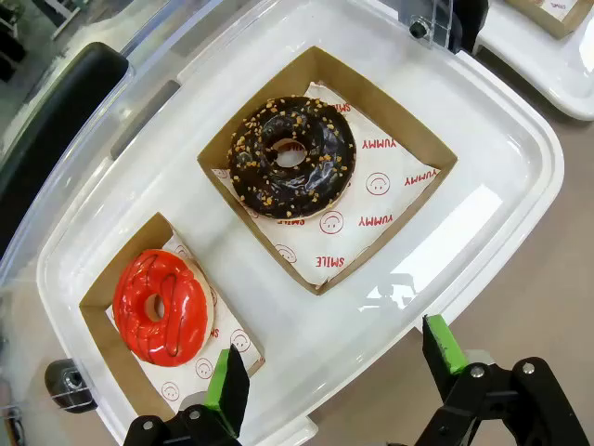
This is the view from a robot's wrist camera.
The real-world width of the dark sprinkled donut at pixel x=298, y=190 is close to 8.9 cm.
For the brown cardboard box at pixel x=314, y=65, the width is 14.6 cm.
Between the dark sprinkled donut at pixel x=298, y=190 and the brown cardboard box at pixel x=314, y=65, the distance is 10.8 cm.
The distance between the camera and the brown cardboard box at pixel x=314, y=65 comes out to 24.6 cm.
